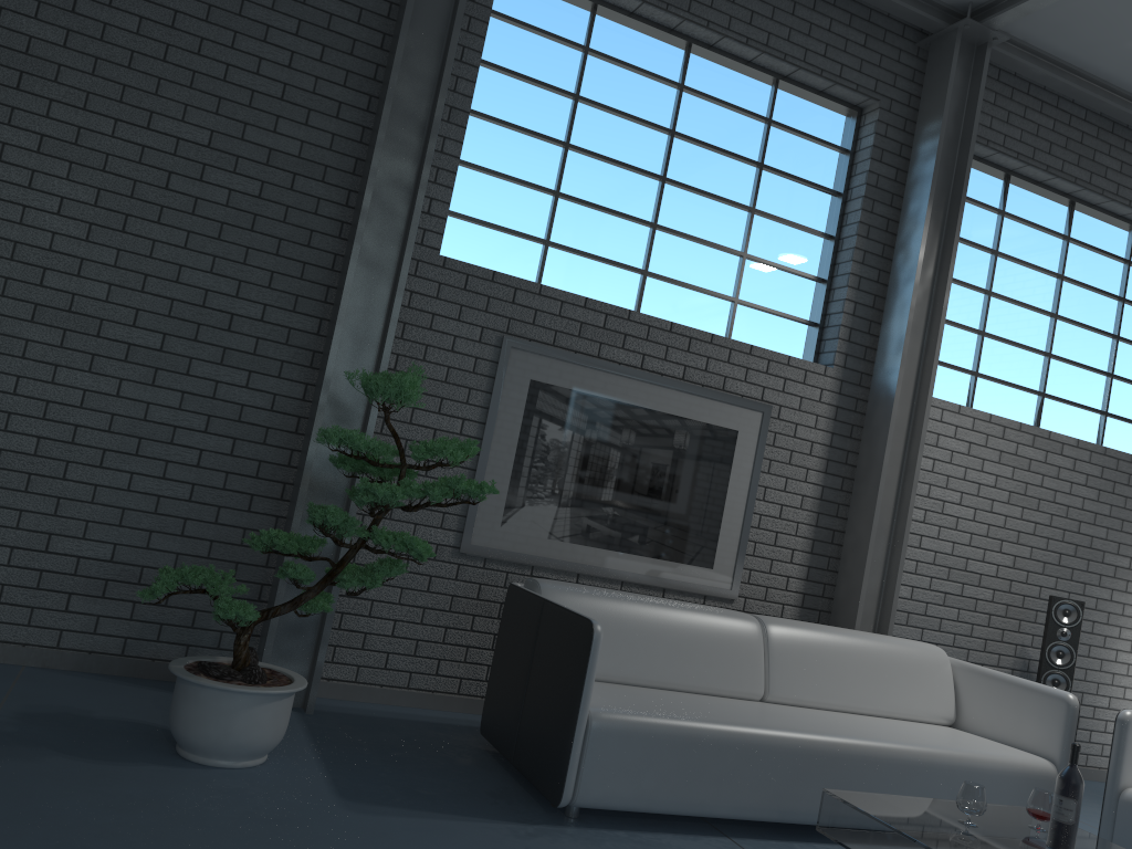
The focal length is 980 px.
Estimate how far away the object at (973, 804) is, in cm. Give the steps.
Edge pixels: (967, 781), (967, 827)
Actual size ≈ 14.3 cm
Size in pixels = 827 − 781 = 46 px
Distance = focal length × actual size / size in pixels = 980 × 14.3 / 46 = 304.7 cm
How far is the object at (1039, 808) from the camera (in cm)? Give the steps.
Edge pixels: (1042, 789), (1037, 834)
Actual size ≈ 14.2 cm
Size in pixels = √((1042 − 1037)² + (834 − 789)²) = 45 px
Distance = focal length × actual size / size in pixels = 980 × 14.2 / 45 = 309.2 cm
